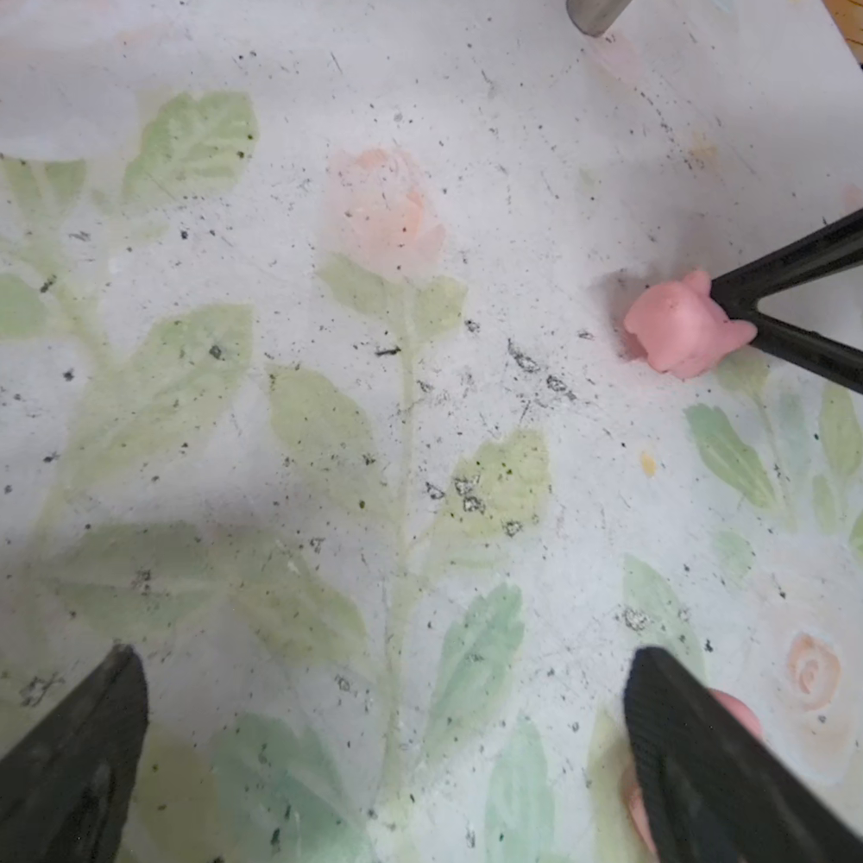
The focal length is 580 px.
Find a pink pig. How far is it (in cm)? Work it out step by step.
Position in the image: (685, 333)
Endpoints: (659, 284), (716, 365)
Size in pixels = sqrt((716 - 659)**2 + (365 - 284)**2) = 99 px
Physical size ~ 3.7 cm
Distance from the camera = focal length * physical size / size in pixels = 580 * 3.7 / 99 = 21.7 cm
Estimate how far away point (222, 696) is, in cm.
13.4
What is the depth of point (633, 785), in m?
0.17
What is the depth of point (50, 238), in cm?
14.9
